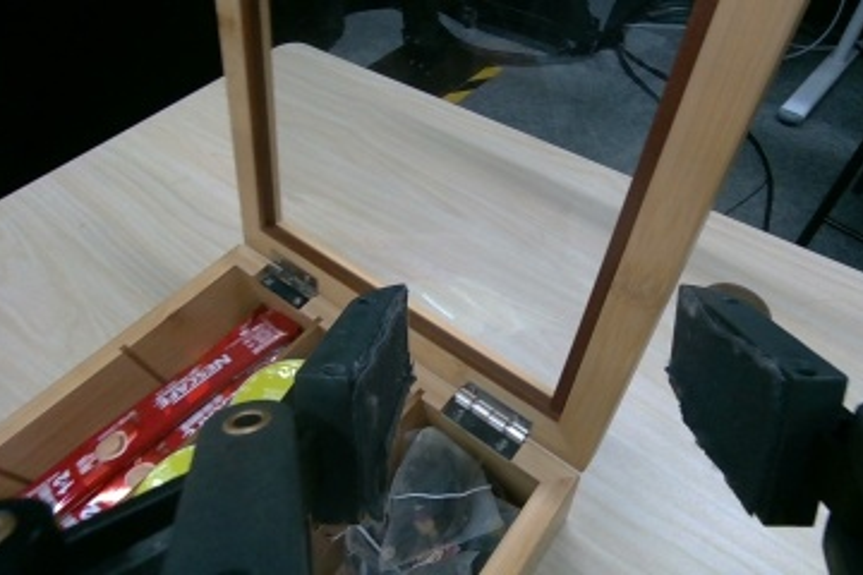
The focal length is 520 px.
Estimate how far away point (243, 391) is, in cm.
24.0
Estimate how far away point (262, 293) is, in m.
0.297
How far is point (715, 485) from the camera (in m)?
0.283
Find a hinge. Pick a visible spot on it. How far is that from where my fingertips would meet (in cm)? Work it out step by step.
Where the fingertips would meet: at (536, 317), depth ≈ 11.2 cm
Hinge: at (473, 408), depth ≈ 23.6 cm
Forward = object depth − fingertip depth = 23.6 − 11.2 = 12.4 cm
Right of the fingertips ≈ -1.9 cm
Down from the fingertips ≈ 4.9 cm
Distance = √(forward² + right² + down²) = √(12.4² + (-1.9)² + 4.9²) = 13.5 cm
